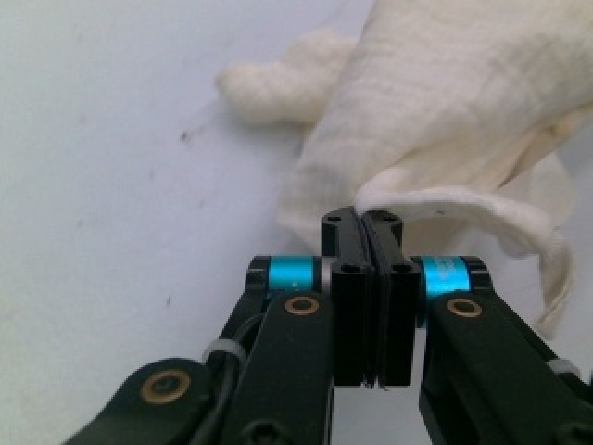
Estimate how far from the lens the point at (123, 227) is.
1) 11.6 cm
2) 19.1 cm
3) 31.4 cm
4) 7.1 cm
2) 19.1 cm
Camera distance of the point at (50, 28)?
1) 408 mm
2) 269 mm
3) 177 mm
2) 269 mm
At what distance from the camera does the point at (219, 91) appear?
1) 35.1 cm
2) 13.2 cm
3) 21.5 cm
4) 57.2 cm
3) 21.5 cm
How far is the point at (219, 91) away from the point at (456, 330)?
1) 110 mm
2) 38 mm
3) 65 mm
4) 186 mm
4) 186 mm
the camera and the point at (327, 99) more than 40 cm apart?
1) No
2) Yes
1) No
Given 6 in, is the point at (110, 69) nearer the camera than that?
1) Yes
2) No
2) No
